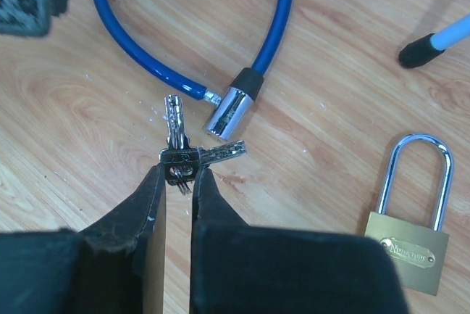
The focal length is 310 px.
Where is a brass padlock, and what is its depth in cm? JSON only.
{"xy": [415, 244], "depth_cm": 22.0}
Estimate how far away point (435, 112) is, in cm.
24.6
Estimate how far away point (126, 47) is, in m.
0.259
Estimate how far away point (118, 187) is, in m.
0.257
